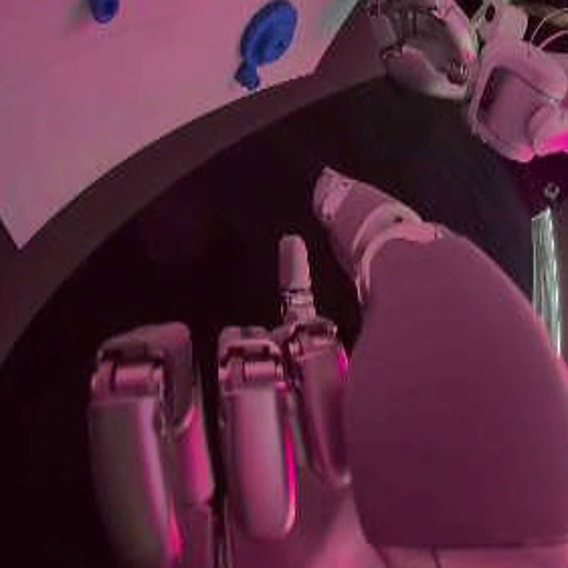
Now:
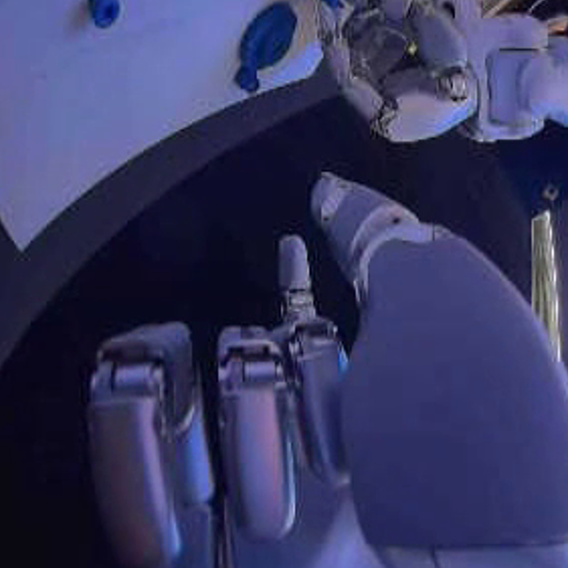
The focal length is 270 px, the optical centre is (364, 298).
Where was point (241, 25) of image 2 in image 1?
[242, 21]
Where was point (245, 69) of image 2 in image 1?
[246, 66]
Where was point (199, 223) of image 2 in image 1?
[199, 221]
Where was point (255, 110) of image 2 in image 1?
[255, 107]
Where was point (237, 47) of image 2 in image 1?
[238, 44]
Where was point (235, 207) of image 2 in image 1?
[236, 205]
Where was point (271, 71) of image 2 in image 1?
[272, 68]
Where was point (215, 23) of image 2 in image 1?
[215, 19]
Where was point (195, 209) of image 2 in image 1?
[195, 207]
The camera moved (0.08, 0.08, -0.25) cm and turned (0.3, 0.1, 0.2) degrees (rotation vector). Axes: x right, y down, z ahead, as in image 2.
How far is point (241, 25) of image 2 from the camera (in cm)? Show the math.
Same point in image 1: (242, 21)
Lens distortion: too large to triangulate
Estimated depth ≈ 16.6 cm
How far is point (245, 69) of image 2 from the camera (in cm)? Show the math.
Same point in image 1: (246, 66)
Lens distortion: too large to triangulate
Estimated depth ≈ 20.9 cm
